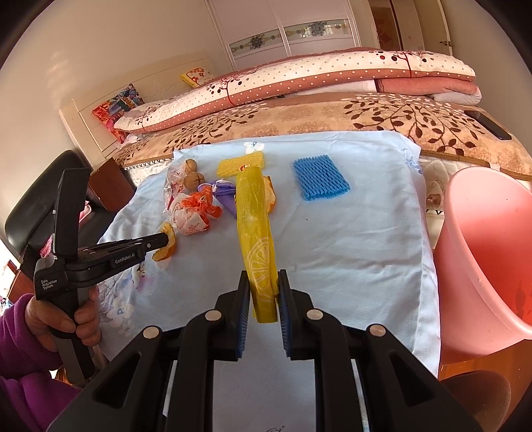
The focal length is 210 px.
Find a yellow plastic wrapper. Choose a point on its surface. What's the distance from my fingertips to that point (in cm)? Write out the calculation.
Where the fingertips would meet: at (266, 282), depth ≈ 12.9 cm
Yellow plastic wrapper: at (256, 233), depth ≈ 11.3 cm
Forward = object depth - fingertip depth = 11.3 - 12.9 = -1.6 cm
Right of the fingertips ≈ -0.5 cm
Down from the fingertips ≈ -3.2 cm
Straight-line distance = sqrt(forward^2 + right^2 + down^2) = sqrt((-1.6)^2 + (-0.5)^2 + (-3.2)^2) = 3.6 cm
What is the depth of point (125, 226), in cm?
32.1
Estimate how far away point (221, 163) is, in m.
0.34
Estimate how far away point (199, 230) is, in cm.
24.5
